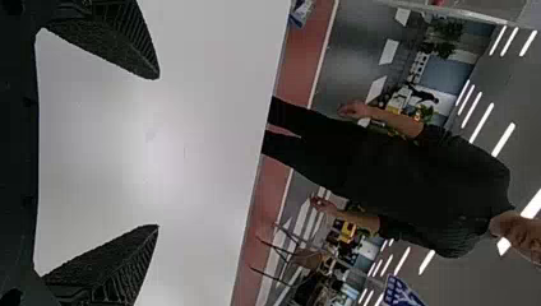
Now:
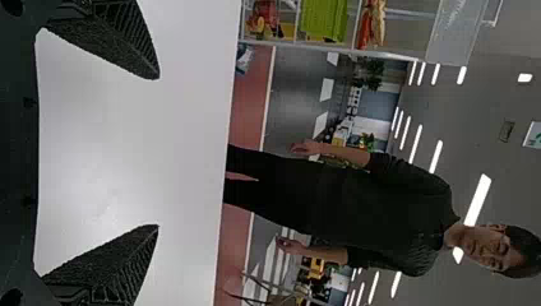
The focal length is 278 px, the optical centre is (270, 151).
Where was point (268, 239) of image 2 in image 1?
[304, 196]
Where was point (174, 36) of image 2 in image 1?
out of view
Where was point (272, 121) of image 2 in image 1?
[324, 80]
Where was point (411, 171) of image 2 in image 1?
[468, 150]
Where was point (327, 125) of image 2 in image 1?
[383, 91]
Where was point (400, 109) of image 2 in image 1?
[471, 82]
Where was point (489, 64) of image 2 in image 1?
out of view
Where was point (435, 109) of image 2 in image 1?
[516, 86]
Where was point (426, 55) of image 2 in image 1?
[521, 14]
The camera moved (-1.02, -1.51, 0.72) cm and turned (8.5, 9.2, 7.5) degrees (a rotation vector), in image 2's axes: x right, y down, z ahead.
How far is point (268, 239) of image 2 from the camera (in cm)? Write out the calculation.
In image 1: (304, 196)
Lens distortion: small
With the camera's turn undone = (304, 196) rotated by (-8.5, -9.2, -7.5) degrees = (268, 237)
Disparity in y = 237 − 239 = -2 px, too small to triangulate
Estimated depth ≈ 435.8 cm
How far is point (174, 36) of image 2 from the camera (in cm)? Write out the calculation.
In image 1: out of view, so can't triangulate
Estimated depth ≈ 31.9 cm
